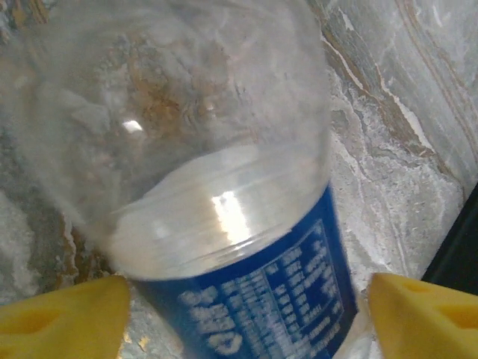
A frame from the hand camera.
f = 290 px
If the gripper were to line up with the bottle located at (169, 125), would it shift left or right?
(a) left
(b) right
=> (a) left
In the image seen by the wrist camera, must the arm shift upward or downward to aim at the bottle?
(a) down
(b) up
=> (b) up
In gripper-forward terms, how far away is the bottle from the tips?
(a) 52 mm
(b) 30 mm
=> (b) 30 mm
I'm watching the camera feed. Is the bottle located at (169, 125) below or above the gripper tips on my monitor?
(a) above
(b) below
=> (a) above
